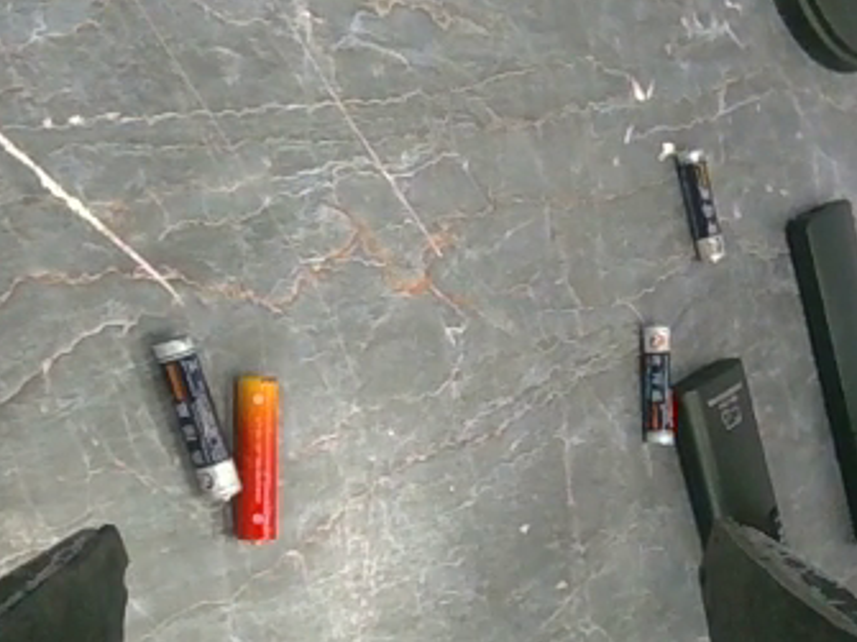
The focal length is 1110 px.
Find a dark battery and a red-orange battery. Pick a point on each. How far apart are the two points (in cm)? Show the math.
Dark battery: pixel (175, 351), depth ≈ 27.4 cm
Red-orange battery: pixel (257, 390), depth ≈ 28.8 cm
Difference in the image plane ≈ 2.0 cm
Depth difference = 28.8 - 27.4 = 1.4 cm
Total distance = √(difference in the image plane² + depth difference²) = √(2.0² + 1.4²) = 2.4 cm
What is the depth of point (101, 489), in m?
0.269
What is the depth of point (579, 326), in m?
0.377
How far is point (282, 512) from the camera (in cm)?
30.1
